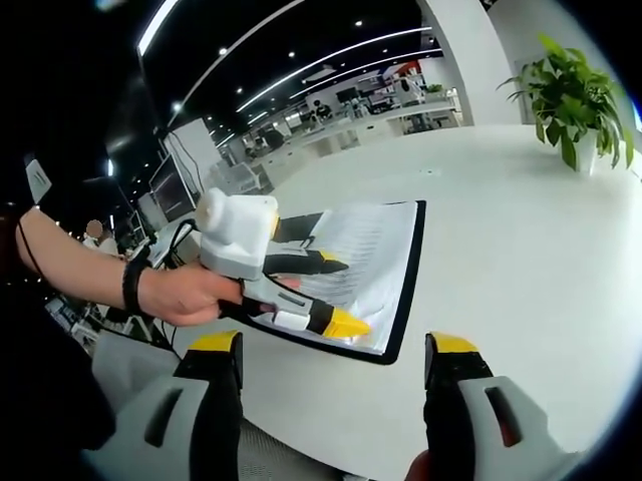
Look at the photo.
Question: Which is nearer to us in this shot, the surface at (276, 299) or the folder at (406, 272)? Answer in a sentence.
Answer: Comparing the surface at (276, 299) with the folder at (406, 272), the nearer to the camera is the surface at (276, 299).

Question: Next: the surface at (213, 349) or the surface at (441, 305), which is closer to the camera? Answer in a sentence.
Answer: Looking at the surface at (213, 349) and the surface at (441, 305), the camera sits closer to the surface at (213, 349).

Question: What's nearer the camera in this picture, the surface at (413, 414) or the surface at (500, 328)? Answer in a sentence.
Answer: Of the surface at (413, 414) and the surface at (500, 328), the camera is closer to the surface at (413, 414).

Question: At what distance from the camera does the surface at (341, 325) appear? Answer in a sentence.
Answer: In this image, the depth of the surface at (341, 325) is roughly 191 mm.

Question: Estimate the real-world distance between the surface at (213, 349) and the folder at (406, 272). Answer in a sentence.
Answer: The direct distance between the surface at (213, 349) and the folder at (406, 272) works out to 239 mm.

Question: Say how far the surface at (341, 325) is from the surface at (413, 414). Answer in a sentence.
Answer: The Euclidean distance from the surface at (341, 325) to the surface at (413, 414) measures 113 mm.

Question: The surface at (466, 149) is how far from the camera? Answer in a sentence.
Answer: The camera sees the surface at (466, 149) at a depth of 524 mm.

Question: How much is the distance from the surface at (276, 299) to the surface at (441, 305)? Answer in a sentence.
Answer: The surface at (276, 299) and the surface at (441, 305) are 177 mm apart.

